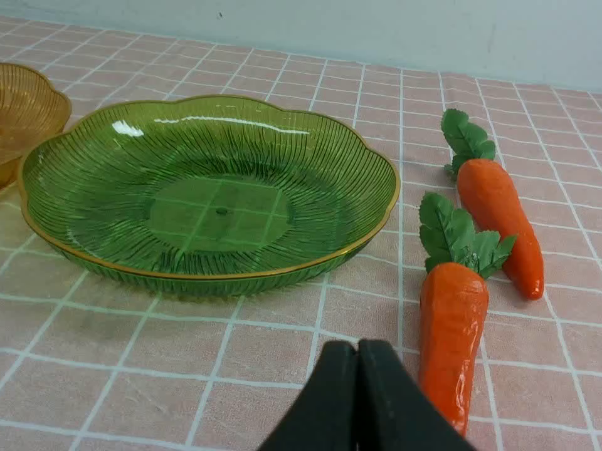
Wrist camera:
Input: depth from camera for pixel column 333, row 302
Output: 0.351 meters.
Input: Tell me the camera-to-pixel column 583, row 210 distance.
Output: 0.476 meters.
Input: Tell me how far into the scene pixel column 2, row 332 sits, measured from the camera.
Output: 0.311 meters.
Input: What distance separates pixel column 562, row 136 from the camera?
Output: 0.604 meters.
